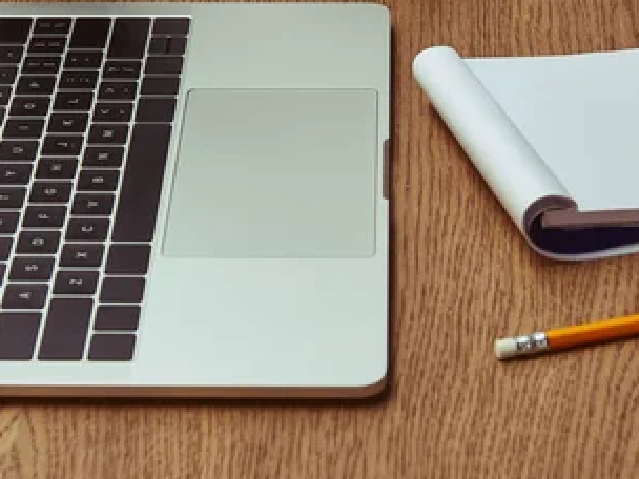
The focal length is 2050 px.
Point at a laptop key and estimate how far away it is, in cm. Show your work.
Pixel: (141, 183)
Endpoints: (129, 242), (154, 125)
Apparent size = √((154 - 129)² + (242 - 125)²) = 120 px
True size ≈ 5.0 cm
Distance from the camera = focal length × true size / apparent size = 2050 × 5.0 / 120 = 85.4 cm
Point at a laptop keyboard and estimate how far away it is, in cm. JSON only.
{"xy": [40, 194], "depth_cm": 84.2}
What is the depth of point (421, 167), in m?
0.871
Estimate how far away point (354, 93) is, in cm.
90.3
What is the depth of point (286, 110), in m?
0.892
